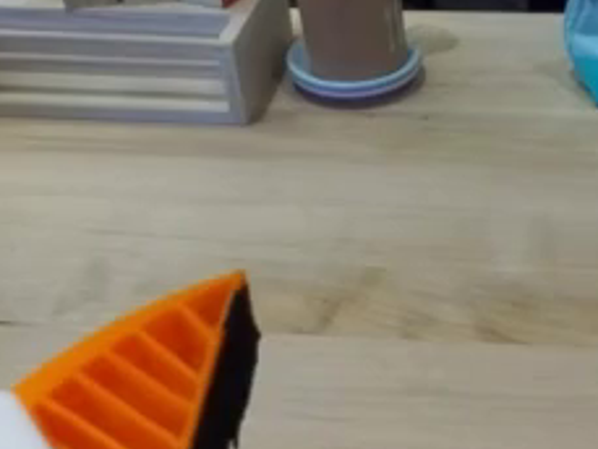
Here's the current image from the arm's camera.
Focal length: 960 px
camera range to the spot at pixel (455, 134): 0.519m
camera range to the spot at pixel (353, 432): 0.364m
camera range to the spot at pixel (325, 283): 0.435m
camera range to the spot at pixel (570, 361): 0.377m
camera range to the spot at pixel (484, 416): 0.361m
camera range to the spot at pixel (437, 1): 2.668m
